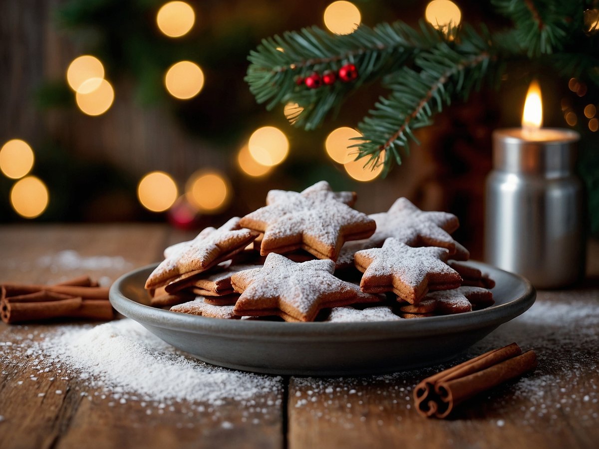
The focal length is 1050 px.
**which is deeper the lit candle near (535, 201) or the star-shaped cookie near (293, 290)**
The lit candle

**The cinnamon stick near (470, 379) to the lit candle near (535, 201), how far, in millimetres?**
247 millimetres

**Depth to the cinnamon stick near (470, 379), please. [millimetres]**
505 millimetres

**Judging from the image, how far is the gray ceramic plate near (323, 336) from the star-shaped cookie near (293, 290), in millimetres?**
33 millimetres

